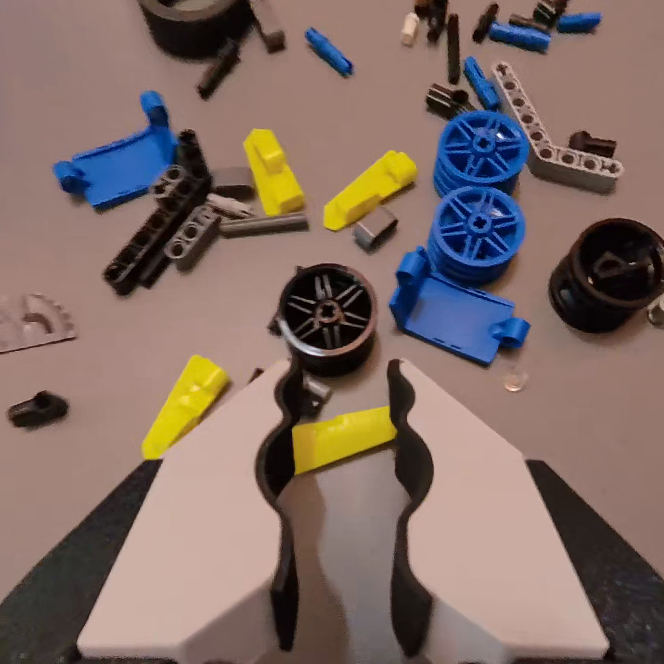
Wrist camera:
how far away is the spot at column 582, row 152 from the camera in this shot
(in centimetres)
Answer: 18.9 centimetres.
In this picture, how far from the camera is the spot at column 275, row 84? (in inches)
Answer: 8.5 inches.
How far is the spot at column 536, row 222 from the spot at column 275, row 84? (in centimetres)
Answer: 11.7 centimetres.
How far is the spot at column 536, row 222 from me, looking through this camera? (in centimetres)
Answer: 18.5 centimetres.
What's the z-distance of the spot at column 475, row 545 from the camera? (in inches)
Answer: 2.8 inches.
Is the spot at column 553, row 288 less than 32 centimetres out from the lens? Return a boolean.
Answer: True
